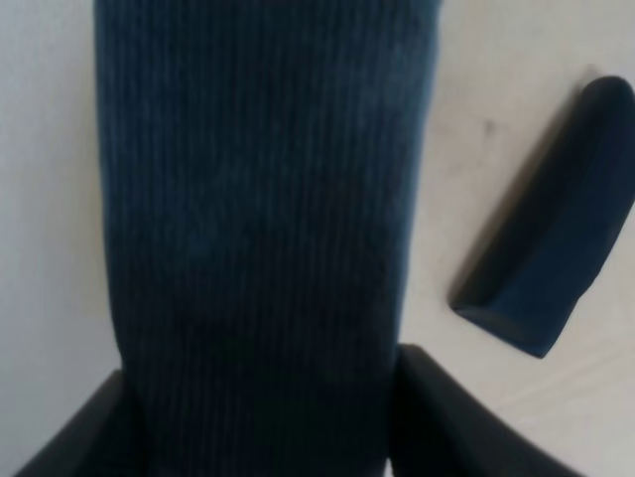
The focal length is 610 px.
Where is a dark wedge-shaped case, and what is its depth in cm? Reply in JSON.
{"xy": [546, 234], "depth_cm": 35.8}
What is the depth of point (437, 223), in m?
0.369
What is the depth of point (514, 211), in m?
0.376
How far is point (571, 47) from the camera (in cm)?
40.1
